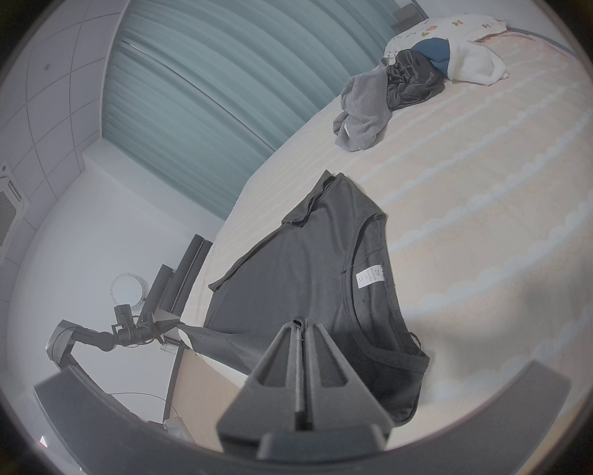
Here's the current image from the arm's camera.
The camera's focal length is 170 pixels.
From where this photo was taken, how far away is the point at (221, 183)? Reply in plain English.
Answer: The camera sees the point at (221, 183) at a depth of 2.05 m.
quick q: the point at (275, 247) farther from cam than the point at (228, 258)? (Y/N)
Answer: N
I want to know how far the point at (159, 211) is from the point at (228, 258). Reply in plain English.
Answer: The segment joining the point at (159, 211) and the point at (228, 258) has a length of 2.21 m.
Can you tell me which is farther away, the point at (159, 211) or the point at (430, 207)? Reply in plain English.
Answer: Comparing the point at (159, 211) with the point at (430, 207), the object at greater depth is the point at (159, 211).
